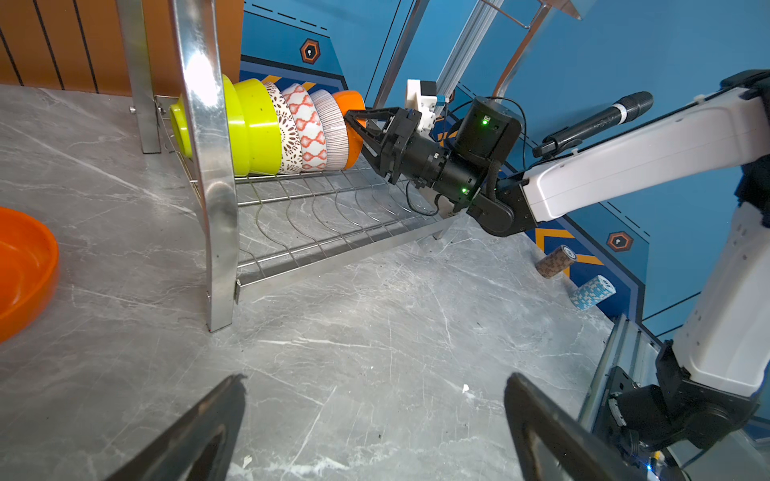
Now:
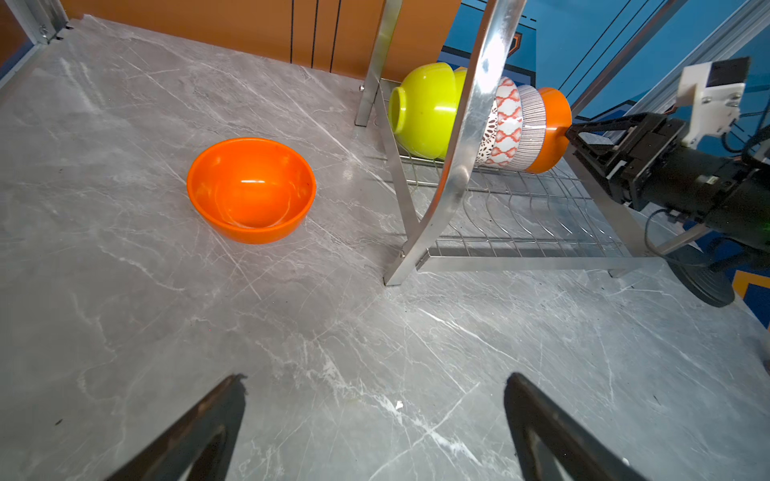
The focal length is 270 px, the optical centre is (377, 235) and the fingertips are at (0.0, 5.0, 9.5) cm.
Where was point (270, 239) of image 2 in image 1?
out of view
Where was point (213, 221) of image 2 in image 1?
out of view
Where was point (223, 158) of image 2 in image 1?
out of view
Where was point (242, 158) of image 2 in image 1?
out of view
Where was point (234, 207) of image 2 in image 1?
out of view
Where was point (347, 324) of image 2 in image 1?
[161, 402]
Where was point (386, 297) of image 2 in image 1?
[214, 345]
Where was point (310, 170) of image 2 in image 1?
[45, 228]
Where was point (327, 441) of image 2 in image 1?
out of view
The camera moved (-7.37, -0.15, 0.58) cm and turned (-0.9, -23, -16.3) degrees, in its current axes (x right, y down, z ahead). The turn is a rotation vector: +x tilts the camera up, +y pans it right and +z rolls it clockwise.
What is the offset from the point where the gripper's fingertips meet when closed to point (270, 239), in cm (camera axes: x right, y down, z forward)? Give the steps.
Match in image 1: out of view, so can't triangulate
Depth by eye ≈ 24.7 cm
Right of the camera = (x - centre x) × depth / focal length = (270 - 377) × 24.7 / 270 = -9.8 cm
Down from the camera = (y - centre y) × depth / focal length = (239 - 235) × 24.7 / 270 = 0.4 cm
From the fingertips = (right, down, depth) - fingertips = (-9.8, 0.4, 24.7) - (0.0, 5.0, 9.5) = (-9.8, -4.6, 15.2) cm
Between the fingers? no
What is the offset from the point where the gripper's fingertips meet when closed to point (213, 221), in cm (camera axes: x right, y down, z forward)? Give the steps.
Match in image 1: out of view, so can't triangulate
Depth by eye ≈ 22.1 cm
Right of the camera = (x - centre x) × depth / focal length = (213 - 377) × 22.1 / 270 = -13.4 cm
Down from the camera = (y - centre y) × depth / focal length = (221 - 235) × 22.1 / 270 = -1.1 cm
From the fingertips = (right, down, depth) - fingertips = (-13.4, -1.1, 22.1) - (0.0, 5.0, 9.5) = (-13.4, -6.1, 12.6) cm
Between the fingers? no
